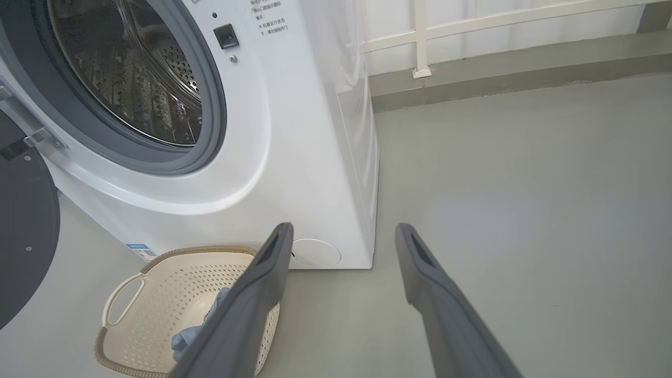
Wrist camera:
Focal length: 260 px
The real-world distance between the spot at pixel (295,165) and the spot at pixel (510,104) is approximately 82.4 cm.
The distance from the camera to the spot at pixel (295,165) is 36.0 cm.
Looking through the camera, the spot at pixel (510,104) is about 82.9 cm away.
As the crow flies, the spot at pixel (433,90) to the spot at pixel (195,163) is 83.9 cm.
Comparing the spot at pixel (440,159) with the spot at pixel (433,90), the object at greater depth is the spot at pixel (433,90).
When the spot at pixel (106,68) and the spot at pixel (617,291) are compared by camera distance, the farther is the spot at pixel (106,68).
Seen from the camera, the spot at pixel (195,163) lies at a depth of 40.2 cm.
